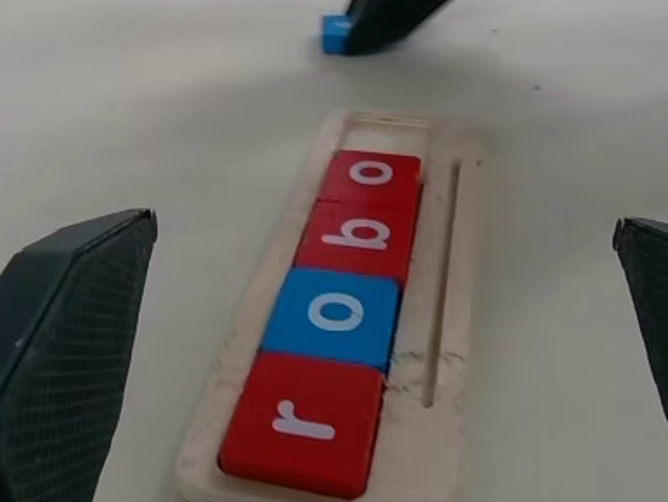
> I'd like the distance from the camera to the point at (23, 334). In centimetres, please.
6.4 centimetres
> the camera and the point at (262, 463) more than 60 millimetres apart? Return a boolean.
true
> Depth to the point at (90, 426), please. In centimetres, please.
7.6 centimetres
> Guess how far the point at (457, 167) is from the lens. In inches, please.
8.9 inches
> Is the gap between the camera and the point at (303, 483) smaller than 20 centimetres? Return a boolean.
true
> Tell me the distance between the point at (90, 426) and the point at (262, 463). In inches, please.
2.6 inches
